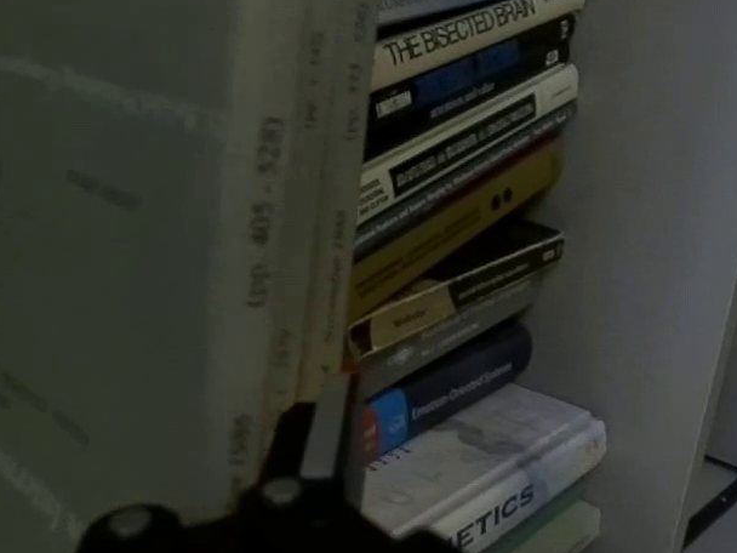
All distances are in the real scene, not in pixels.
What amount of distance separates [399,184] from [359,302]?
0.065 meters

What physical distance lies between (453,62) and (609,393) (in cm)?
25.1

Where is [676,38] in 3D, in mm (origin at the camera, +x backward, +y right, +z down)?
(-504, 191, -147)

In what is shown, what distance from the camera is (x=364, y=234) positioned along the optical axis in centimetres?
42.0

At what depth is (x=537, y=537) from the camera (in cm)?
51.6

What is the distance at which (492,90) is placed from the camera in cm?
49.5

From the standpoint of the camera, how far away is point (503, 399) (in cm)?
57.4

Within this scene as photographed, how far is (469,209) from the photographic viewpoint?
49.3 centimetres

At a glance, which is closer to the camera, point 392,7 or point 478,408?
point 392,7

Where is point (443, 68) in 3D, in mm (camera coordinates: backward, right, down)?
(-449, 41, -112)

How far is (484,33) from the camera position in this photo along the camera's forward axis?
1.529ft

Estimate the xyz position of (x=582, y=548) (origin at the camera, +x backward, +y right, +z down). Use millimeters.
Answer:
(-577, 153, 195)

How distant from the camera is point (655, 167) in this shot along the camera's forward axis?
1.706 ft

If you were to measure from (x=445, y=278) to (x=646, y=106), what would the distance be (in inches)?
6.85

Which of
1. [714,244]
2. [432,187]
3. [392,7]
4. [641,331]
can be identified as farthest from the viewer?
[641,331]

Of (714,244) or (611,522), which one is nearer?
(714,244)

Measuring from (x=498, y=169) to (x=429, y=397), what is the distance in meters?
0.148

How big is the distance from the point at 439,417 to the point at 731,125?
9.97 inches

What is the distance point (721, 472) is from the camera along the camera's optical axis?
825 millimetres

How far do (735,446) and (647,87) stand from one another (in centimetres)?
47.5

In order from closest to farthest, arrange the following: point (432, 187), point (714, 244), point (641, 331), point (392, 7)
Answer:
point (392, 7), point (432, 187), point (714, 244), point (641, 331)

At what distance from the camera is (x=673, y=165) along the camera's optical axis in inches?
20.17

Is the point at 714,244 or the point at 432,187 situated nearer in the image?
the point at 432,187
